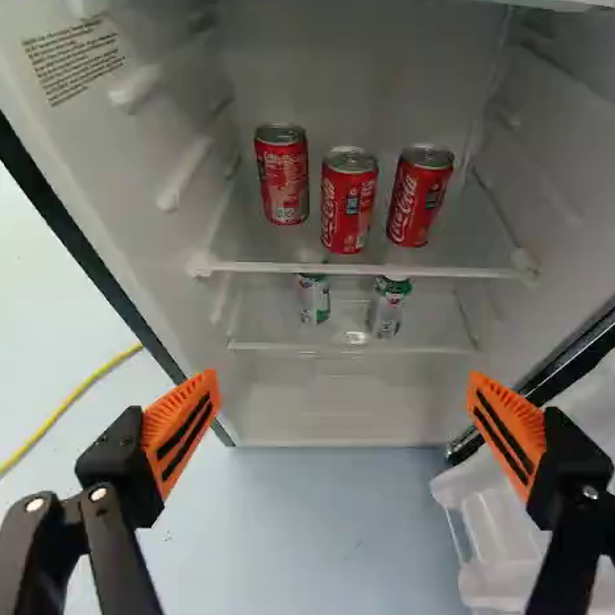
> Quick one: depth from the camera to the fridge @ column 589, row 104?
The camera is 28.8cm from the fridge @ column 589, row 104.
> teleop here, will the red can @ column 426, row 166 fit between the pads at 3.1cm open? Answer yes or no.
No.
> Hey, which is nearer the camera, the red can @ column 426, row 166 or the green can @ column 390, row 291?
The red can is in front.
